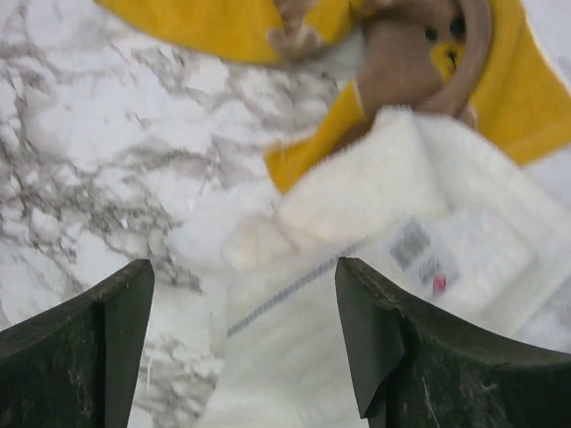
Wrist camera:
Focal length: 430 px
Along the depth axis, the point at (x=242, y=172) lies beyond the point at (x=129, y=363) by 21.0 centimetres.
The vector from the point at (x=264, y=21) to the point at (x=174, y=154) has a length of 12.3 centimetres.
From the lens, the point at (x=264, y=21) is about 29.9 centimetres away.
The camera is separated from the point at (x=307, y=153) by 29.8 centimetres.
The distance between the camera and the point at (x=40, y=142) comes out to 38.5 centimetres.
A straight line from the point at (x=40, y=142) to the point at (x=283, y=73) would be 23.5 centimetres long.
From the viewpoint of this photo, the point at (x=174, y=154) is 34.6 centimetres away.
The camera is separated from the point at (x=283, y=73) by 33.1 centimetres.
